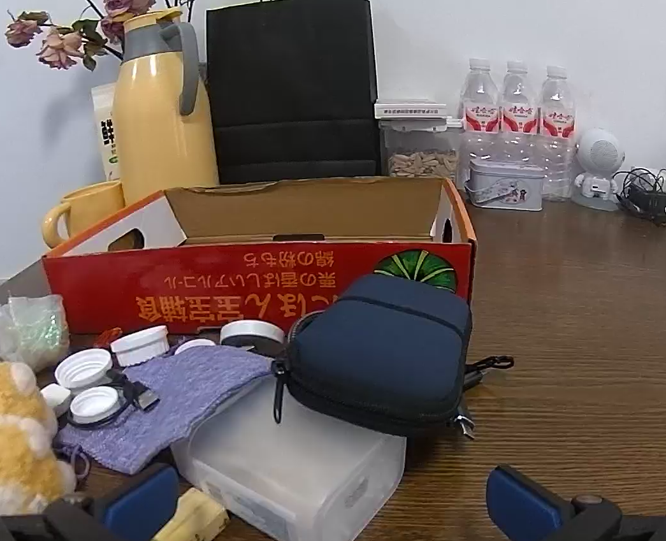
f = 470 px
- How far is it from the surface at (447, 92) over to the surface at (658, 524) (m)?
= 0.762
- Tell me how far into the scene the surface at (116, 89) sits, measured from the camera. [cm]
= 57.8
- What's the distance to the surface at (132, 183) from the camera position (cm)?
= 60.3
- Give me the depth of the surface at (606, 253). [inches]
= 19.0
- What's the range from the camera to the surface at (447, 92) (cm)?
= 73.4
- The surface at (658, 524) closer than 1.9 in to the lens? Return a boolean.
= false
